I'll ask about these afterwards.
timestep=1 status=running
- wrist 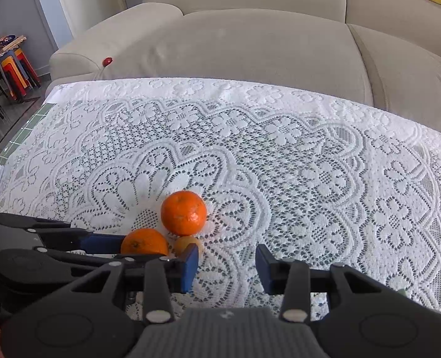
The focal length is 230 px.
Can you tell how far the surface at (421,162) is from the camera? approximately 24.4 cm
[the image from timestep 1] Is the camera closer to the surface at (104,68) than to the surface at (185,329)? no
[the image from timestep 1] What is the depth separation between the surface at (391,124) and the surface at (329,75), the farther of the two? approximately 11.5 cm
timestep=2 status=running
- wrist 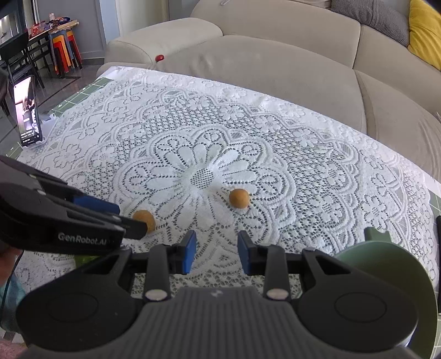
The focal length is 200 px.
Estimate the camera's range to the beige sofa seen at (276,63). approximately 57.8 cm
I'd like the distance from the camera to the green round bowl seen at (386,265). approximately 14.6 cm
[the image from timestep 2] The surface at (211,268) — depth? approximately 21.1 cm
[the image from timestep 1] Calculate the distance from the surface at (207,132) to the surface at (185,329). approximately 28.4 cm
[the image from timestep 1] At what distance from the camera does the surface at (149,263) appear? approximately 9.4 cm
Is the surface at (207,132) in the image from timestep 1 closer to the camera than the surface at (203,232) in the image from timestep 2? no
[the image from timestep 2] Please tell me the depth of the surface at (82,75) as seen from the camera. approximately 168.9 cm
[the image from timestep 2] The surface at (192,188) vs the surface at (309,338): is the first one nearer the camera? no
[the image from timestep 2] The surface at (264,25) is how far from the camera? approximately 83.8 cm
